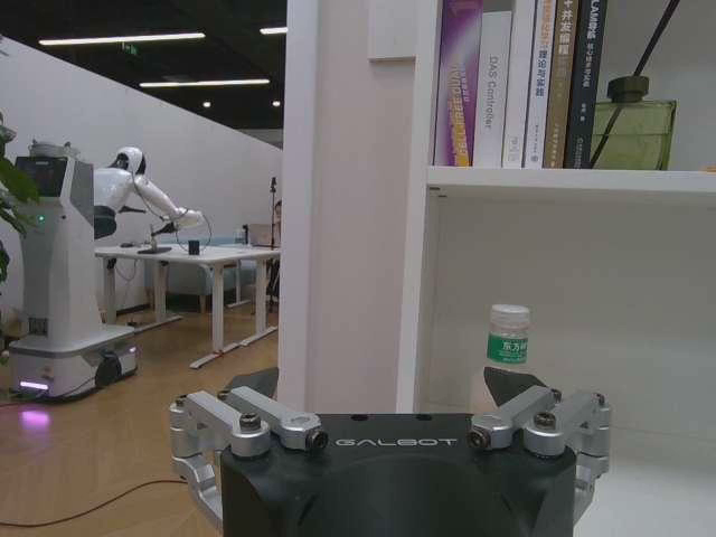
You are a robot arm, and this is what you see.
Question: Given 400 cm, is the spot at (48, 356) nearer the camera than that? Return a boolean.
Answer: True

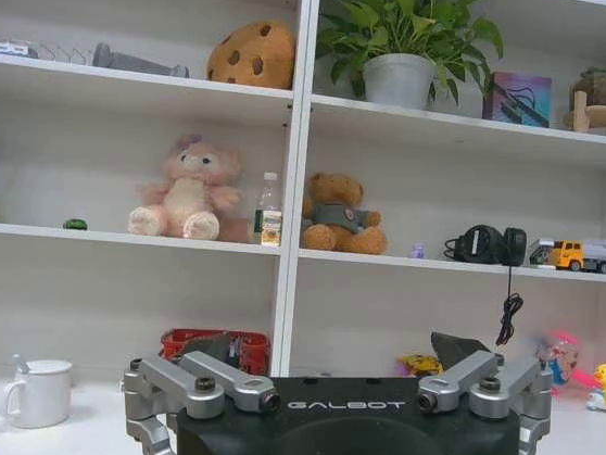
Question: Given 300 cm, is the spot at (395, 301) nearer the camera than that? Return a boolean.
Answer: True

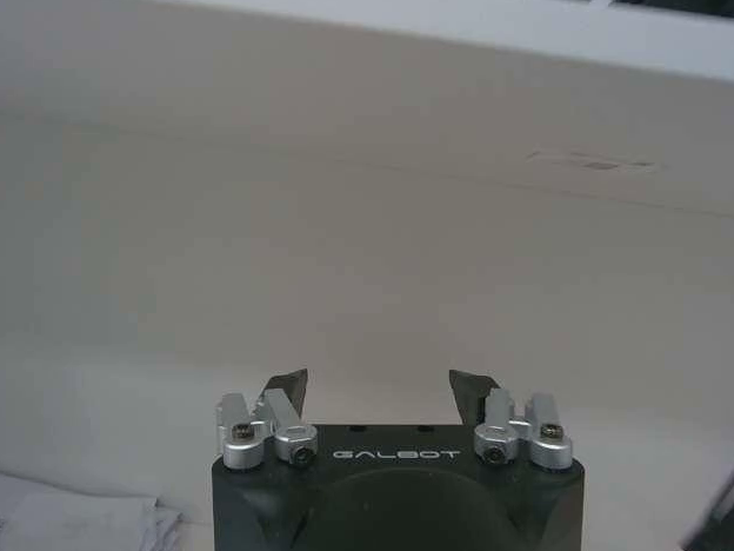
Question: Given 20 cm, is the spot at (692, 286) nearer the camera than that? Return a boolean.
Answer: False

